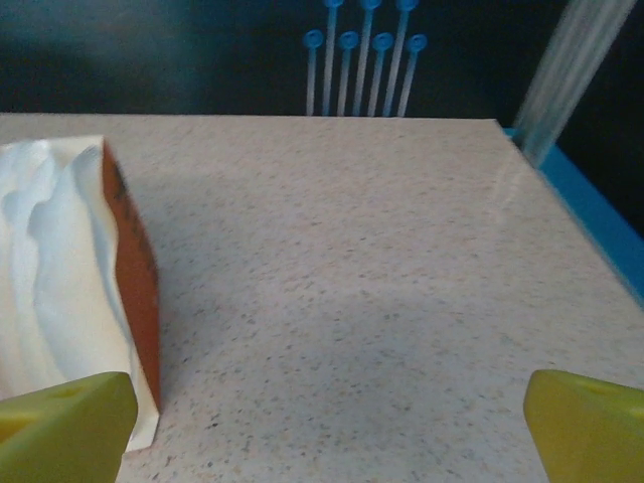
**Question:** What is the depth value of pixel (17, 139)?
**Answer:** 0.394 metres

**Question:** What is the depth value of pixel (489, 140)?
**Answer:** 0.455 metres

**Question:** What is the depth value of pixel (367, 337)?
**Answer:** 0.265 metres

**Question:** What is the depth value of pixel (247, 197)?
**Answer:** 0.355 metres

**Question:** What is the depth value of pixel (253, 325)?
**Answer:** 0.266 metres

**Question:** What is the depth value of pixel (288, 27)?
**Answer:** 0.394 metres

